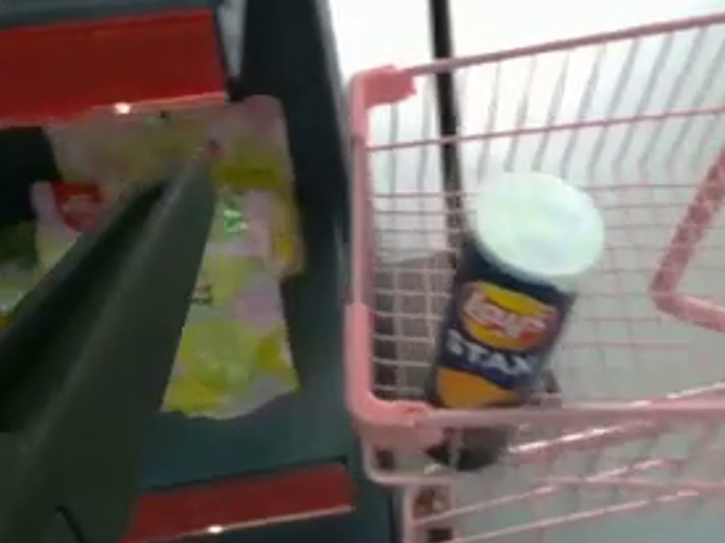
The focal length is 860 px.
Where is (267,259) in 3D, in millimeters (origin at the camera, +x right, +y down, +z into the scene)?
(-63, -8, 608)

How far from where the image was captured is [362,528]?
1.045m

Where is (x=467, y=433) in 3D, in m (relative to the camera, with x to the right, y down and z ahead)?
(0.058, 0.088, 0.471)

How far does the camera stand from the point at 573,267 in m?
0.398

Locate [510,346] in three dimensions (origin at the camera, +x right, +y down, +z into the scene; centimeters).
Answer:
(7.7, 3.9, 44.4)

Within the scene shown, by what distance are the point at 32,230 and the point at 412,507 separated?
531 mm

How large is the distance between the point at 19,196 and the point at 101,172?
204 millimetres

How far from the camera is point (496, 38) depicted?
189.6cm

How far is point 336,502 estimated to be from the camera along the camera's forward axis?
2.271 feet

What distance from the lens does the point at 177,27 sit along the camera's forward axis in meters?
0.364

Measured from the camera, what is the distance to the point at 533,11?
6.435 ft

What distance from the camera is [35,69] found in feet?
1.211

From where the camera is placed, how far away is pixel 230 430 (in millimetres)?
711

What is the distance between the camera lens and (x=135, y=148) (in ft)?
2.202

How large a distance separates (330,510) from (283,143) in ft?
0.946
